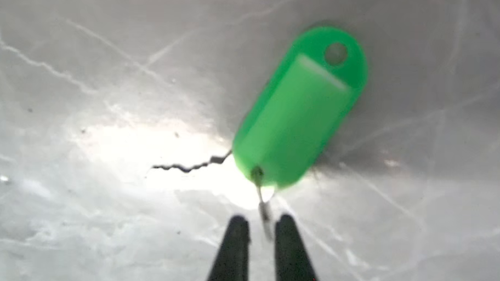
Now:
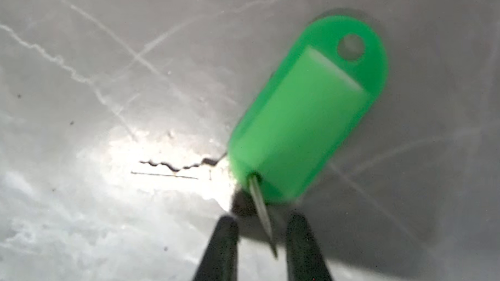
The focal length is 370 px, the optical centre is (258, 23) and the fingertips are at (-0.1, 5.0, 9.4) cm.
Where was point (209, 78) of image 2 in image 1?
[210, 83]
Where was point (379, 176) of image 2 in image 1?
[363, 155]
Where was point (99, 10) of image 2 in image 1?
[104, 28]
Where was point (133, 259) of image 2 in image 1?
[149, 244]
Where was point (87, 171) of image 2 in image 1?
[101, 172]
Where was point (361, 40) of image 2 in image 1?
[344, 47]
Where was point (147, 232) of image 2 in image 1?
[160, 220]
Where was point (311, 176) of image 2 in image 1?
[306, 164]
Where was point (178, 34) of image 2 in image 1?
[180, 46]
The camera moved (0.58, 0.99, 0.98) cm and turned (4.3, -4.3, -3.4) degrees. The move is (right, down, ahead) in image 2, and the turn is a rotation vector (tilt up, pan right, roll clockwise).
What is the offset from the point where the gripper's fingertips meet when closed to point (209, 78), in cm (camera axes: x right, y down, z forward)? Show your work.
Match in image 1: (210, 83)
Lens distortion: small
Corrected for the turn = (210, 83) rotated by (-4.3, 4.3, 3.4) degrees = (233, 109)
Parallax in y = 109 − 78 = 31 px
Pixels from centre = 109 − 23 = 86 px
Depth = (focal length × move down − pixels from centre × move ahead) / parallax = (370 × 0.99 − 86 × 0.98) / 31 = (366.3 − 84.28) / 31 = 282.02 / 31 = 9.1 cm
Right of the camera = (x − centre x) × depth / focal length = (209 − 258) × 9.1 / 370 = -1.2 cm
Down from the camera = (y − centre y) × depth / focal length = (78 − 23) × 9.1 / 370 = 1.4 cm
From the fingertips = (right, down, depth) − fingertips = (-1.2, 1.4, 9.1) − (-0.1, 5.0, 9.4) = (-1.1, -3.6, -0.3) cm
Would closing now pinch that exact spot? no
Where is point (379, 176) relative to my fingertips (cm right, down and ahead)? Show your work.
Match in image 1: (363, 155)
Lens distortion: small
Corrected for the turn = (363, 155) rotated by (-4.3, 4.3, 3.4) degrees = (388, 198)
Parallax in y = 198 − 176 = 22 px
Pixels from centre = 198 − 23 = 175 px
Depth = (focal length × move down − pixels from centre × move ahead) / parallax = (370 × 0.99 − 175 × 0.98) / 22 = (366.3 − 171.5) / 22 = 194.8 / 22 = 8.9 cm
Right of the camera ≈ 2.9 cm
Down from the camera ≈ 3.4 cm
From the fingertips = (right, down, depth) − fingertips = (2.9, 3.4, 8.9) − (-0.1, 5.0, 9.4) = (3.0, -1.6, -0.5) cm
Would closing now pinch that exact spot? maybe
